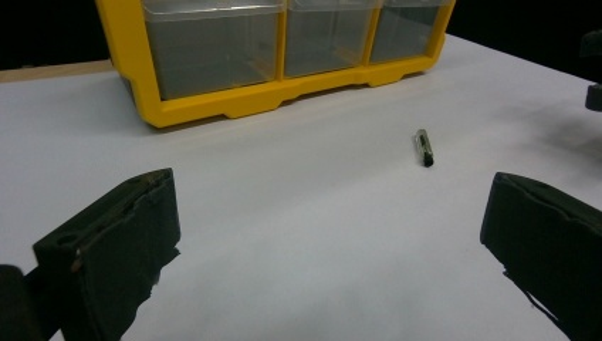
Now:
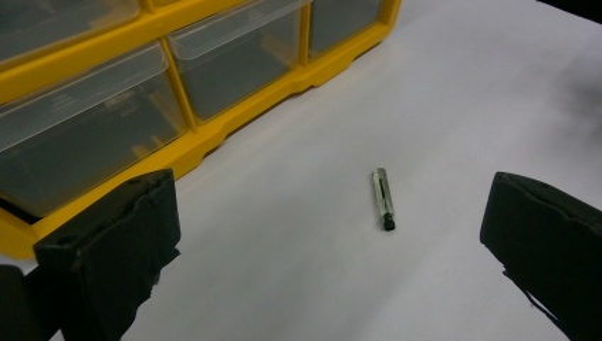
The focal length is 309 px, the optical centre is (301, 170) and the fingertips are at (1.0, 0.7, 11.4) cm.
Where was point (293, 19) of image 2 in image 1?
[364, 22]
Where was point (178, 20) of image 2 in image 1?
out of view
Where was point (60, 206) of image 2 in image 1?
[175, 98]
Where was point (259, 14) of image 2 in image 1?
[346, 2]
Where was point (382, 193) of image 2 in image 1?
[422, 143]
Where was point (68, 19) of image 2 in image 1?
out of view
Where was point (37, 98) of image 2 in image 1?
out of view
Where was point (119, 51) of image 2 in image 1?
out of view
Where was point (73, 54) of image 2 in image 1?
out of view
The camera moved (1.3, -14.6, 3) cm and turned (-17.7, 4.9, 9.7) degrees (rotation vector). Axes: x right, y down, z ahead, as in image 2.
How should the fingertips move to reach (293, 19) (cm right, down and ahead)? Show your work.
Match in image 1: (364, 22)
Lens distortion: small
With the camera's turn undone = (364, 22) rotated by (17.7, -4.9, -9.7) degrees = (308, -127)
Parallax in y = -127 − 19 = -146 px
Pixels from centre = -127 − 170 = -297 px
Depth = (focal length × move down − pixels from centre × move ahead) / parallax = (309 × (-14.6) − (-297) × 3) / (-146) = (-4511.4 − (-891)) / (-146) = -3620.4 / (-146) = 24.8 cm
Right of the camera = (x − centre x) × depth / focal length = (293 − 301) × 24.8 / 309 = -0.6 cm
Down from the camera = (y − centre y) × depth / focal length = (19 − 170) × 24.8 / 309 = -12.1 cm
Offset = (right, down, depth) − fingertips = (-0.6, -12.1, 24.8) − (1.0, 0.7, 11.4) = (-1.6, -12.8, 13.4) cm
Between the fingers? no
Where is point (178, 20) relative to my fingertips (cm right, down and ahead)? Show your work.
Match in image 1: out of view, so can't triangulate
Depth ≈ 17.3 cm
Right of the camera = (x − centre x) × depth / focal length = (178 − 301) × 17.3 / 309 = -6.9 cm
Down from the camera = (y − centre y) × depth / focal length = (20 − 170) × 17.3 / 309 = -8.4 cm
Offset = (right, down, depth) − fingertips = (-6.9, -8.4, 17.3) − (1.0, 0.7, 11.4) = (-7.9, -9.1, 5.9) cm
Between the fingers? no
